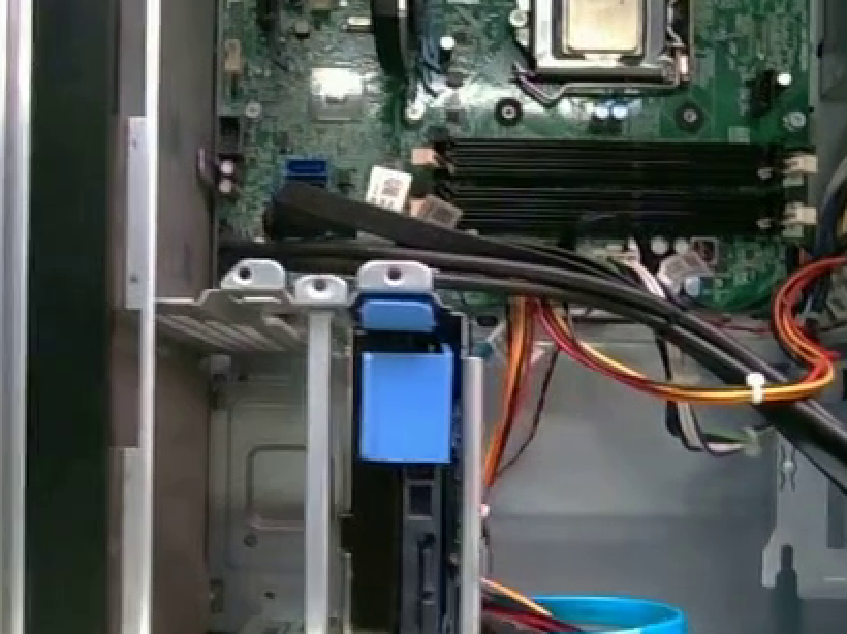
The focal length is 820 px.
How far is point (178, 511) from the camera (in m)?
0.298
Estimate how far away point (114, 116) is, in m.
0.181
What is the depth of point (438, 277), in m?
0.261
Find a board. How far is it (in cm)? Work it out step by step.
Position in the image: (304, 89)
Edges: (222, 81), (810, 81)
Span in the image = 810 − 222 = 588 px
Physical span ≈ 24.3 cm
Distance = focal length × physical span ÷ span in the image = 820 × 24.3 ÷ 588 = 33.9 cm
